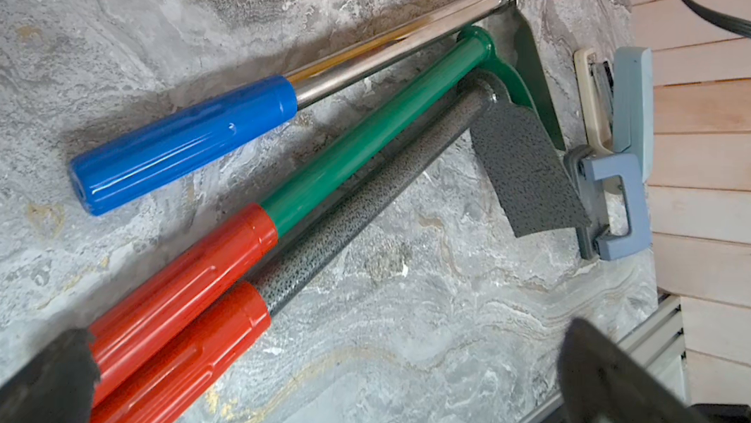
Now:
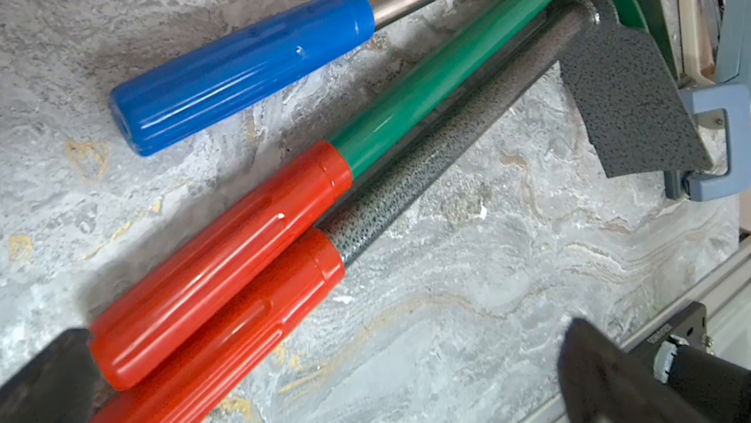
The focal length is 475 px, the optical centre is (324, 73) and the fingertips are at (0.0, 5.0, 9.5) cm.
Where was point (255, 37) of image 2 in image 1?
[194, 116]
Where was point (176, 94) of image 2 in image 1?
[125, 163]
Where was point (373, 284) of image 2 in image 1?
[302, 337]
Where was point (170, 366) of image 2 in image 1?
[108, 405]
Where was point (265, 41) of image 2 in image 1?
[203, 119]
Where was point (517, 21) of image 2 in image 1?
[424, 101]
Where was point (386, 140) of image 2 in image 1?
[308, 202]
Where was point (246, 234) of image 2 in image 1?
[181, 285]
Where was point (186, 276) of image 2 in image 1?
[126, 322]
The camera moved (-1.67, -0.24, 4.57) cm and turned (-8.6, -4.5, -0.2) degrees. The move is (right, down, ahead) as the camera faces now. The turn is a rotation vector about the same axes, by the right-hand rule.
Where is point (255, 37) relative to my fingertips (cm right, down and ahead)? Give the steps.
In image 1: (194, 116)
Lens distortion: small
Without the rotation = (194, 116) rotated by (8.6, 4.5, 0.2) degrees = (234, 44)
Parallax in x = 234 − 255 = -21 px
Pixels from centre = 234 − 324 = -90 px
Depth = (focal length × move right − pixels from centre × move ahead) / parallax = (475 × (-1.67) − (-90) × 4.57) / (-21) = (-793.25 − (-411.3)) / (-21) = -381.95 / (-21) = 18.2 cm
Right of the camera = (x − centre x) × depth / focal length = (255 − 324) × 18.2 / 475 = -2.6 cm
Down from the camera = (y − centre y) × depth / focal length = (37 − 73) × 18.2 / 475 = -1.4 cm
From the fingertips = (right, down, depth) − fingertips = (-2.6, -1.4, 18.2) − (0.0, 5.0, 9.5) = (-2.6, -6.4, 8.7) cm
Would closing now pinch that exact spot? no
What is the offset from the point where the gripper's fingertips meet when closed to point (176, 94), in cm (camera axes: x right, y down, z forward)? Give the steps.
In image 1: (125, 163)
Lens distortion: small
Without the rotation = (125, 163) rotated by (8.6, 4.5, 0.2) degrees = (170, 89)
Parallax in x = 170 − 176 = -6 px, too small to triangulate
Estimated depth ≈ 16.4 cm
Right of the camera = (x − centre x) × depth / focal length = (176 − 324) × 16.4 / 475 = -5.1 cm
Down from the camera = (y − centre y) × depth / focal length = (94 − 73) × 16.4 / 475 = 0.7 cm
From the fingertips = (right, down, depth) − fingertips = (-5.1, 0.7, 16.4) − (0.0, 5.0, 9.5) = (-5.1, -4.3, 6.9) cm
Would closing now pinch that exact spot? no
